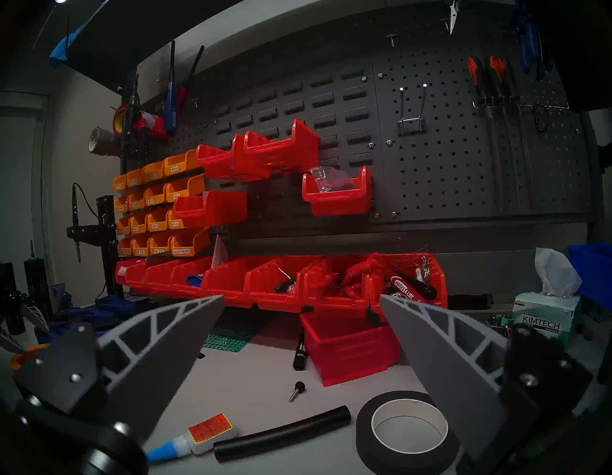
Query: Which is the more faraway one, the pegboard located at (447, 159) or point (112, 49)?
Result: Point (112, 49).
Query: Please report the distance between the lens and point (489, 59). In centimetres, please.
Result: About 35.1 cm.
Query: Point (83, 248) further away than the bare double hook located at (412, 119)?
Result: Yes.
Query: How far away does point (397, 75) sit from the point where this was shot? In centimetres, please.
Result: About 45.0 cm.
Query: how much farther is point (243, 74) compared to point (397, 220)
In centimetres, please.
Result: About 10.9 cm.
